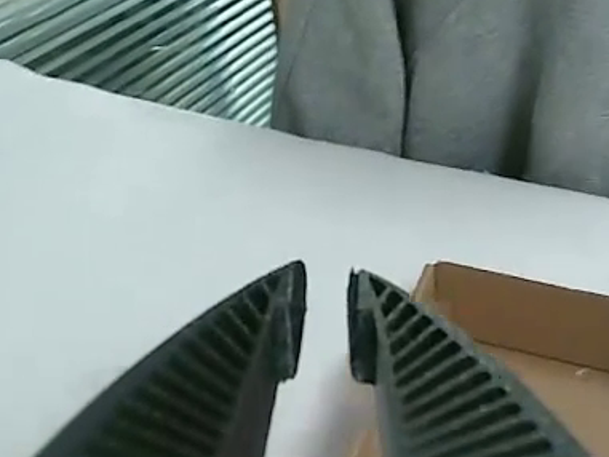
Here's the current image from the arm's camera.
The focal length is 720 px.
### Estimate how far from the lens the surface at (x=98, y=101) is. Report lengths in inches.
25.2

### distance from camera to the box seen at (x=585, y=336), in inches?
14.7

### Find the depth of the surface at (x=34, y=144). Report lengths in inches.
23.8

### What's the range from the camera to the surface at (x=577, y=214), in inches?
18.6

### What is the distance between the camera and the surface at (x=536, y=337), in inches?
15.4

### please estimate depth for the surface at (x=557, y=374)
Report lengths in inches.
15.2

